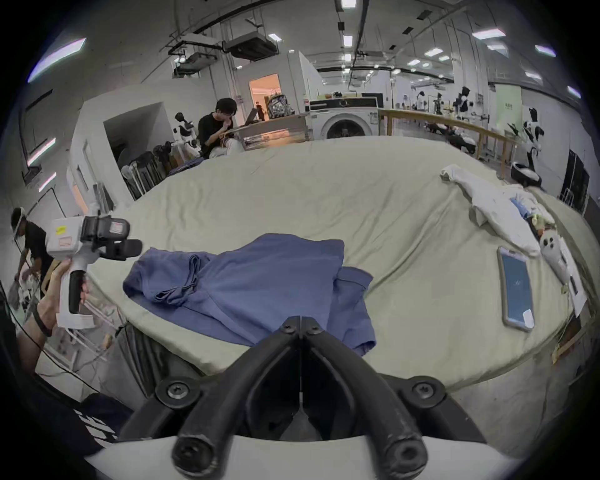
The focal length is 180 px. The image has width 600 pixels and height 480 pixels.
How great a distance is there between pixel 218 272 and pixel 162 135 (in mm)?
6077

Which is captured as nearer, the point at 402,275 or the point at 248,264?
the point at 402,275

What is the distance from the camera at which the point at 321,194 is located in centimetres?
41.6

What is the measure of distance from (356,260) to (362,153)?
54.6cm

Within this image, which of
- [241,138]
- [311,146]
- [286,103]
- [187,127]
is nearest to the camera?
[311,146]

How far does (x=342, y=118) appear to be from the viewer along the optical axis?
1.28 metres

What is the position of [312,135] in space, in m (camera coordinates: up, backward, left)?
(0.957, -1.448, -0.119)

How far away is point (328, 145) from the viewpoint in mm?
790

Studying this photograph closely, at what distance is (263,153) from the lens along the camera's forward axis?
886mm

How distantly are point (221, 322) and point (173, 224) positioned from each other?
0.42 meters

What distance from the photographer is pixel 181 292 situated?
23.6cm

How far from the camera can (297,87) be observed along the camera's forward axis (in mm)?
4614

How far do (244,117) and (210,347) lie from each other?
23.605 ft

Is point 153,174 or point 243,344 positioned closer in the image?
point 243,344

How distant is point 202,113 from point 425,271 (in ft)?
22.31

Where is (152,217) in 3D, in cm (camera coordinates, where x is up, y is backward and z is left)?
(9.1, -54.3, 58.5)

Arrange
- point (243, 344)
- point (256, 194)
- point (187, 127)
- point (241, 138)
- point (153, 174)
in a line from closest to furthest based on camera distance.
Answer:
point (243, 344)
point (256, 194)
point (241, 138)
point (187, 127)
point (153, 174)

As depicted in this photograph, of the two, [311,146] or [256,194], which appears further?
[311,146]

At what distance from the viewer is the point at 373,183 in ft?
1.37

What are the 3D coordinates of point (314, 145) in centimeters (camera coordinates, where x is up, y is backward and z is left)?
(48.7, -83.0, -7.6)

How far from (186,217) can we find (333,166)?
0.49m

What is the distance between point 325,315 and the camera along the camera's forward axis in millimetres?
160

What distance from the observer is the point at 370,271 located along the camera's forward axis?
0.770ft
